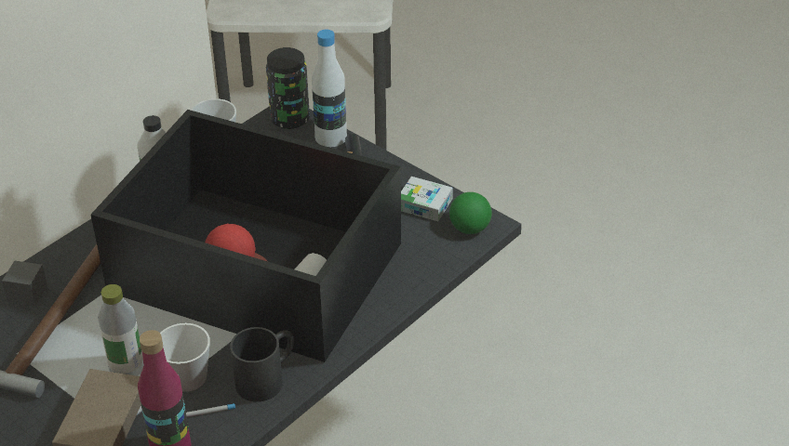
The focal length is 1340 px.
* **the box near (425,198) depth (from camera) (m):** 2.34
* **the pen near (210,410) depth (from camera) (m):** 2.02
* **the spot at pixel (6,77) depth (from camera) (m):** 2.37
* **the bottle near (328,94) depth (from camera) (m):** 2.43
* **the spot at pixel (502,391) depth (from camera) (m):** 2.86
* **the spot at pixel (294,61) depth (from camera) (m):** 2.47
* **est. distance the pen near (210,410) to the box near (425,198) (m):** 0.57
